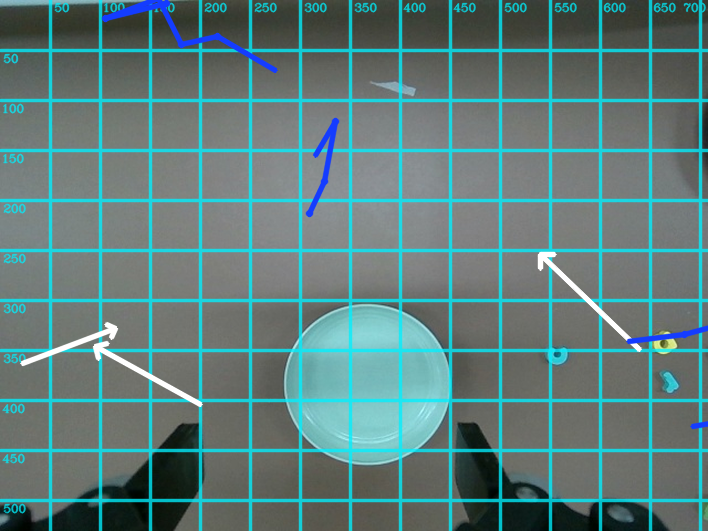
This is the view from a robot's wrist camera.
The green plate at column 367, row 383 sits 14.6 inches from the gripper's fingertips.
